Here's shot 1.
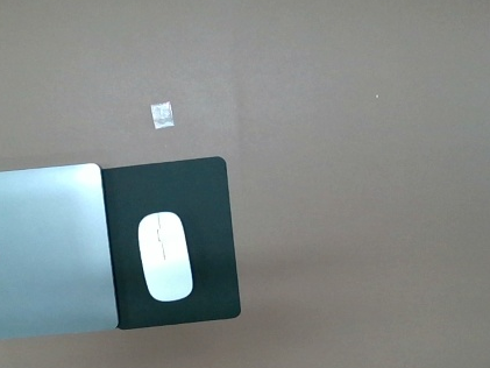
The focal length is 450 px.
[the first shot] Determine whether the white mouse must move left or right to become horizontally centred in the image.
right
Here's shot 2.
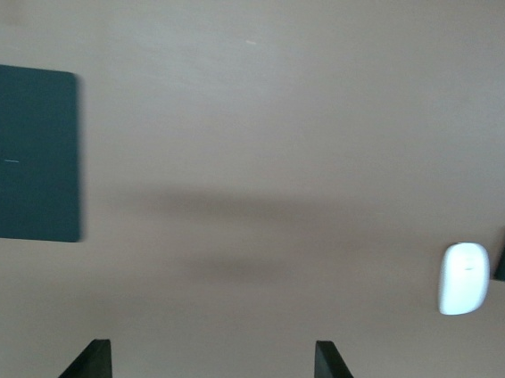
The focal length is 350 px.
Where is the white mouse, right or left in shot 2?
right
